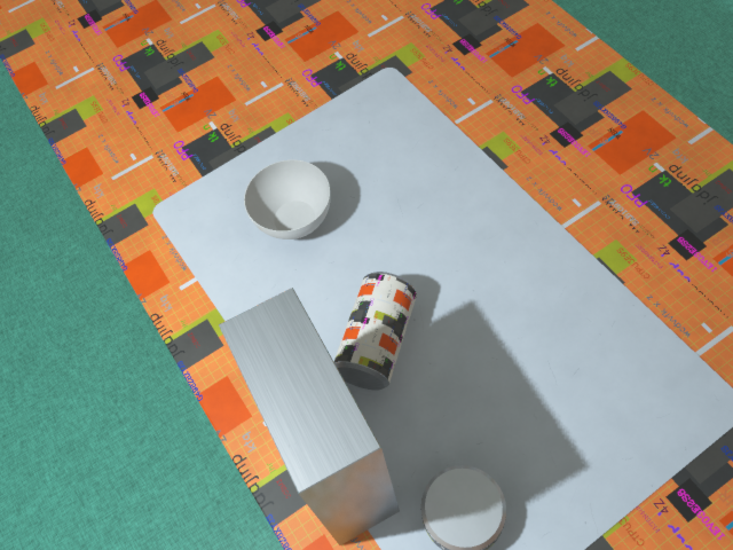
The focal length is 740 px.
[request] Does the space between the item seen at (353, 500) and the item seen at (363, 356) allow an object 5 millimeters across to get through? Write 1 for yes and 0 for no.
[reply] 1
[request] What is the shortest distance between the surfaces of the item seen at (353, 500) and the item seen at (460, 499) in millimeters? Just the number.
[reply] 23
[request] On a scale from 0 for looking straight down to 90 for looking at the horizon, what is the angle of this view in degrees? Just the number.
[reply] 30
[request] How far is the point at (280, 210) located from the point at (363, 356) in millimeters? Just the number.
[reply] 272
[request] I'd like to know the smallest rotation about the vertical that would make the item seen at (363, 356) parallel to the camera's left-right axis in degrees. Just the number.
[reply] 73
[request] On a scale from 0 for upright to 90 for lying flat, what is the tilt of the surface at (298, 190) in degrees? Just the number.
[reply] 41
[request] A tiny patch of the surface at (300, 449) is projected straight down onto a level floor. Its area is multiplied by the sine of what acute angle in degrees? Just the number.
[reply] 90
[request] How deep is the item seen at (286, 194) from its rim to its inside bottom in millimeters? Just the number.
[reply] 52
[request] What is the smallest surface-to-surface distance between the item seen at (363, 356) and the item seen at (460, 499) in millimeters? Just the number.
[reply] 110
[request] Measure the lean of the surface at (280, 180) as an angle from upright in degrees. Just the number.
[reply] 26
